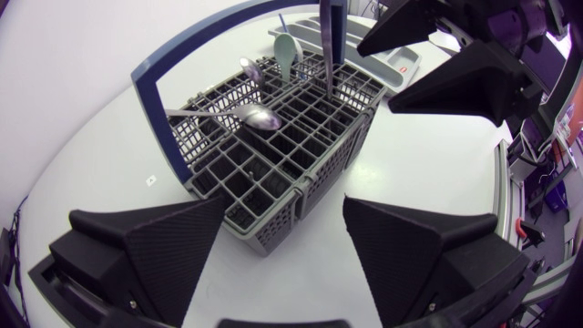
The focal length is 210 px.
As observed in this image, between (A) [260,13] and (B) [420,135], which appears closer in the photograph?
(A) [260,13]

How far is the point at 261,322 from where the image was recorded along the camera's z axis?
0.165 metres

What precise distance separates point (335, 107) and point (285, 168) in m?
0.082

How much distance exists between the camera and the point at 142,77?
8.1 cm

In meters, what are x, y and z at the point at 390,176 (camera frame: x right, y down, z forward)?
(0.158, 0.040, 0.273)

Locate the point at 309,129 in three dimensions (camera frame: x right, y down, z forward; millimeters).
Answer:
(23, -16, 177)

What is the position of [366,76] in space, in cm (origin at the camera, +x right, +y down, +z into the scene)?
(9.9, -8.6, 22.0)

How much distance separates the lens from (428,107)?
101 mm

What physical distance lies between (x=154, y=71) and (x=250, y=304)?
234 millimetres

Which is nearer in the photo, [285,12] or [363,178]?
[363,178]

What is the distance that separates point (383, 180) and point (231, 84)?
239 millimetres

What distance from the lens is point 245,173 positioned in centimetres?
14.6

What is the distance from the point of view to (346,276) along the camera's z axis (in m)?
0.196

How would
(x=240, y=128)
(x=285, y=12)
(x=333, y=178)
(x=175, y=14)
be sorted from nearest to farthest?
(x=240, y=128), (x=333, y=178), (x=175, y=14), (x=285, y=12)

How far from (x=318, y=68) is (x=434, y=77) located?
0.522 ft

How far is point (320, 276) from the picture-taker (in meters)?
0.198

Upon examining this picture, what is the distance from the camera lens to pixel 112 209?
24.4 cm

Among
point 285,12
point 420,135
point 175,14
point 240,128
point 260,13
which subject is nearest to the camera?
point 260,13

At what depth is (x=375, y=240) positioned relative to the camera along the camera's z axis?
0.071m

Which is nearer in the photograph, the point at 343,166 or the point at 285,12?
the point at 343,166

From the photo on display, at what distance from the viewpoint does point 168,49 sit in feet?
0.279

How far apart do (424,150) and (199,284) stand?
393 millimetres

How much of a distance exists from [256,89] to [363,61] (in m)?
0.344
